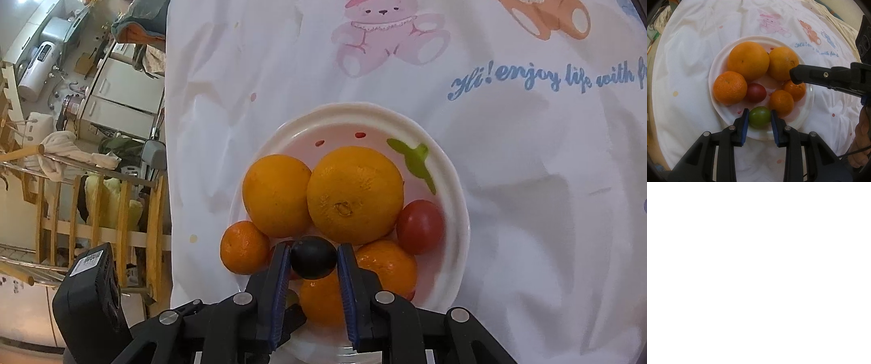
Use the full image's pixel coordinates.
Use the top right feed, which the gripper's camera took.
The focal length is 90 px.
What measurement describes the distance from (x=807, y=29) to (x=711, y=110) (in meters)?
0.408

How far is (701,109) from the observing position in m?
0.107

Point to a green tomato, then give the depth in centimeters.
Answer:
(759,117), 10.7 centimeters

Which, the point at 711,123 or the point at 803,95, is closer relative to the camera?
the point at 711,123

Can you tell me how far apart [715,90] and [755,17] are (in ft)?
0.809

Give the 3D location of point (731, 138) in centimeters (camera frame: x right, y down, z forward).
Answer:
(-2.5, 4.4, 6.6)

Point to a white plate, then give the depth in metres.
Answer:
[719,67], 0.126 metres

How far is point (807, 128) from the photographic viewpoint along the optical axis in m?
0.148

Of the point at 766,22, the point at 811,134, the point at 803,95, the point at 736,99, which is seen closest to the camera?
the point at 811,134

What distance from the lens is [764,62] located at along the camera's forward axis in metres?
0.121

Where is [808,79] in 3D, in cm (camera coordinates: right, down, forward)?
(5.4, -1.1, 8.4)

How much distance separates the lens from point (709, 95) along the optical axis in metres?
0.116

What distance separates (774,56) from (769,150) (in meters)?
0.160

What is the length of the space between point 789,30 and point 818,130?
293 mm

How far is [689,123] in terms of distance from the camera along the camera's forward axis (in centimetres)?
9.1

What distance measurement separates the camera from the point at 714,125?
10.8cm

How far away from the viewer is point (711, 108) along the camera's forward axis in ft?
0.370

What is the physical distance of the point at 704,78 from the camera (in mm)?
120

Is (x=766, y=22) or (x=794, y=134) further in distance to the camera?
(x=766, y=22)
